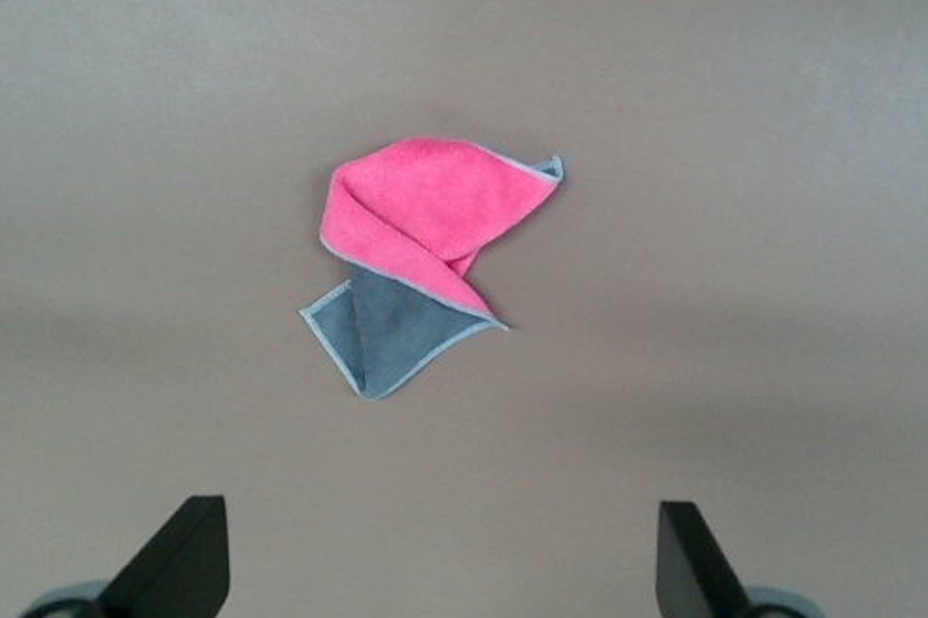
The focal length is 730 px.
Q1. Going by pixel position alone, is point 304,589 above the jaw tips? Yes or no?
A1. no

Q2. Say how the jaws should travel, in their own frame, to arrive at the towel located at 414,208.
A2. 4.9 cm to the left, 4.5 cm up, 40.4 cm forward

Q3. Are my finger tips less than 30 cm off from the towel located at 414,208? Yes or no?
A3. no

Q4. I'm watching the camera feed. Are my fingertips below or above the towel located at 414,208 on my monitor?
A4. below

